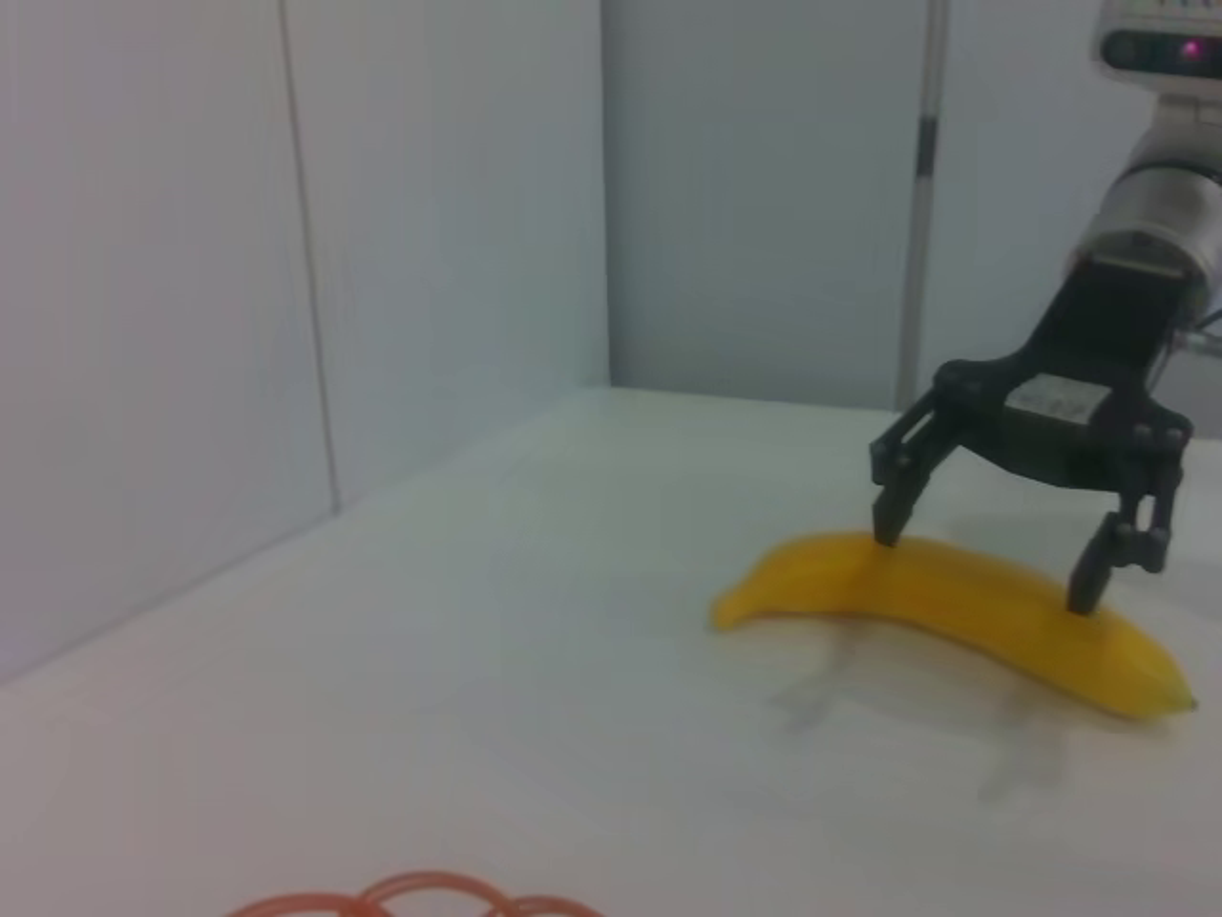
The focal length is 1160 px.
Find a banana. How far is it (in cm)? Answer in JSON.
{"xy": [841, 574], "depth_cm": 49.8}
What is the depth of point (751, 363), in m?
0.912
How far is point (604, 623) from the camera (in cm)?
51.5
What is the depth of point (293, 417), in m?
0.613
